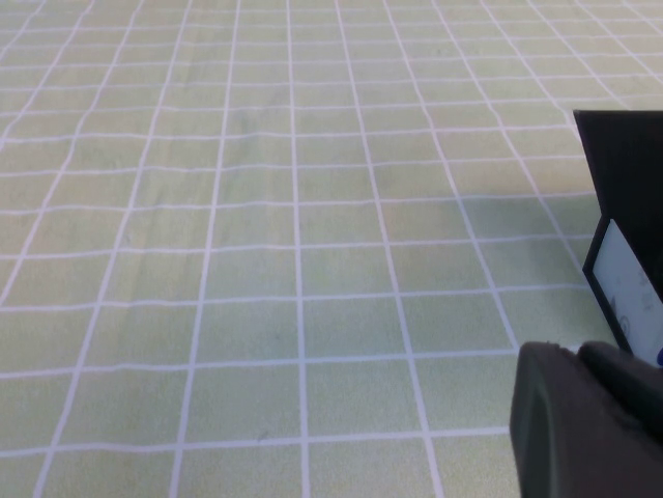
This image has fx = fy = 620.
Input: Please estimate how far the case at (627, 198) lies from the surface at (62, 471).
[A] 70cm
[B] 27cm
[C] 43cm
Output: [B] 27cm
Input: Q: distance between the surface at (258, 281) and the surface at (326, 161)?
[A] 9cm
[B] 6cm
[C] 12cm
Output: [C] 12cm
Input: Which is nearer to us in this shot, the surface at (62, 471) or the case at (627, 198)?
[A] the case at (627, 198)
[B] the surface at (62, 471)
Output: [B] the surface at (62, 471)
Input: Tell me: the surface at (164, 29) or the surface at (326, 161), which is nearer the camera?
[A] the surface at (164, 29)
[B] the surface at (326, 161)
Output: [B] the surface at (326, 161)
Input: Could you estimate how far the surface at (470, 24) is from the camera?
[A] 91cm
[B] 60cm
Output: [B] 60cm
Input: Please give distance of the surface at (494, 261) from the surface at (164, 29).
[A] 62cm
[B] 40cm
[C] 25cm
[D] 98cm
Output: [B] 40cm
